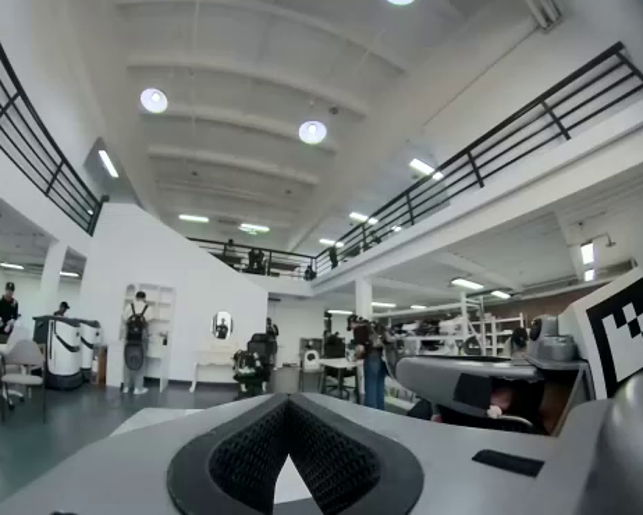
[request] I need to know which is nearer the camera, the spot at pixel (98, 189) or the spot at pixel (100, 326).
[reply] The spot at pixel (100, 326).
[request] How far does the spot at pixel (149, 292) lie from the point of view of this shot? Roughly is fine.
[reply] About 9 ft.
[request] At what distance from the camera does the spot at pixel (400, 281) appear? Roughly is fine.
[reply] About 15 ft.
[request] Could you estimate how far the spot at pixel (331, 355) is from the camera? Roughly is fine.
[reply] Its depth is about 12 ft.
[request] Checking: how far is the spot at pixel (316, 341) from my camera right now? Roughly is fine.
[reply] About 20 ft from the camera.
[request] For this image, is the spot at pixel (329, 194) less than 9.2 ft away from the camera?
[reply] No
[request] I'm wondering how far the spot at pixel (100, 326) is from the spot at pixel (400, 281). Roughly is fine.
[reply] approx 20 ft
